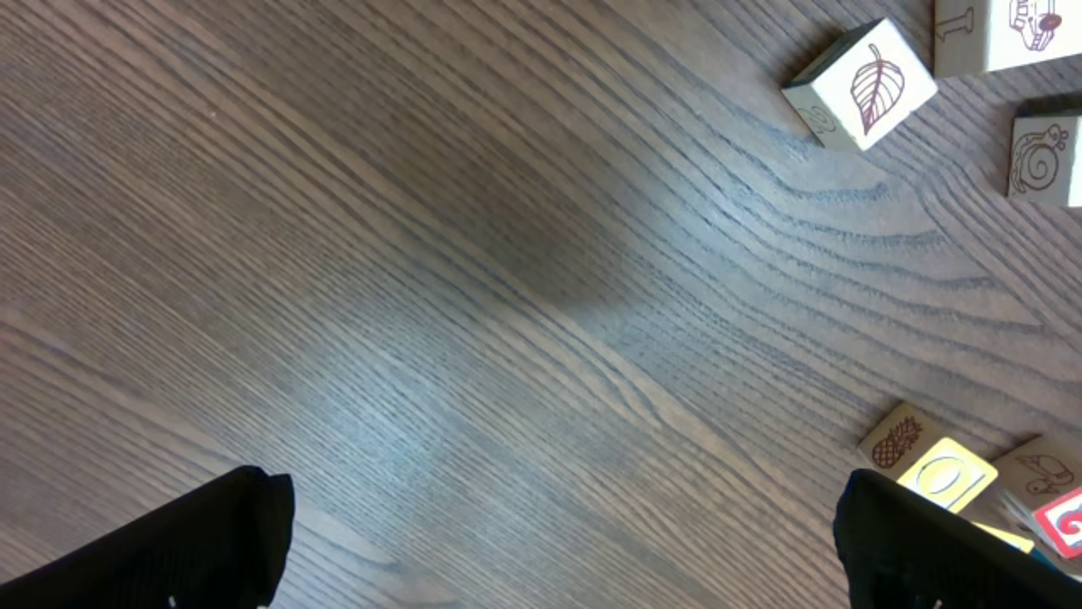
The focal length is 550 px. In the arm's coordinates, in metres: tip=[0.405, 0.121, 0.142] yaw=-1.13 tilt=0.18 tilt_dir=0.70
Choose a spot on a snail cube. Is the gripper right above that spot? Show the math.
Snail cube: pixel (1045, 168)
Where the gripper would land: (557, 291)
Offset right in the picture ≈ 0.171 m
Offset up in the picture ≈ 0.055 m
Picture right, in the arm's axes = (cos(yaw), sin(yaw)) = (cos(-1.13), sin(-1.13)) = (0.427, -0.904)
Picture up, in the arm's axes = (-sin(yaw), cos(yaw)) = (0.904, 0.427)
Move = offset right × picture right + offset up × picture up = 0.171 × (0.427, -0.904) + 0.055 × (0.904, 0.427) = (0.123, -0.131) m
Goal = tip + move = (0.405, 0.121) + (0.123, -0.131) = (0.528, -0.010) m
Length of the move = √(0.123² + (-0.131)²) = 0.180 m
Lined up (within 0.02 m)? 0.180 ≥ 0.02, so no
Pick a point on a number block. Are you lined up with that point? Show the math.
Number block: pixel (1038, 466)
Where the gripper would land: (557, 291)
Offset right in the picture ≈ 0.207 m
Offset up in the picture ≈ -0.068 m
Picture right, in the arm's axes = (cos(yaw), sin(yaw)) = (cos(-1.13), sin(-1.13)) = (0.427, -0.904)
Picture up, in the arm's axes = (-sin(yaw), cos(yaw)) = (0.904, 0.427)
Move = offset right × picture right + offset up × picture up = 0.207 × (0.427, -0.904) + (-0.068) × (0.904, 0.427) = (0.027, -0.216) m
Goal = tip + move = (0.405, 0.121) + (0.027, -0.216) = (0.432, -0.095) m
Length of the move = √(0.027² + (-0.216)²) = 0.218 m
Lined up (within 0.02 m)? 0.218 ≥ 0.02, so no
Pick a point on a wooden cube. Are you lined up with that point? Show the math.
Wooden cube: pixel (854, 93)
Where the gripper would land: (557, 291)
Offset right in the picture ≈ 0.097 m
Offset up in the picture ≈ 0.078 m
Picture right, in the arm's axes = (cos(yaw), sin(yaw)) = (cos(-1.13), sin(-1.13)) = (0.427, -0.904)
Picture up, in the arm's axes = (-sin(yaw), cos(yaw)) = (0.904, 0.427)
Move = offset right × picture right + offset up × picture up = 0.097 × (0.427, -0.904) + 0.078 × (0.904, 0.427) = (0.112, -0.054) m
Goal = tip + move = (0.405, 0.121) + (0.112, -0.054) = (0.517, 0.067) m
Length of the move = √(0.112² + (-0.054)²) = 0.124 m
Lined up (within 0.02 m)? 0.124 ≥ 0.02, so no
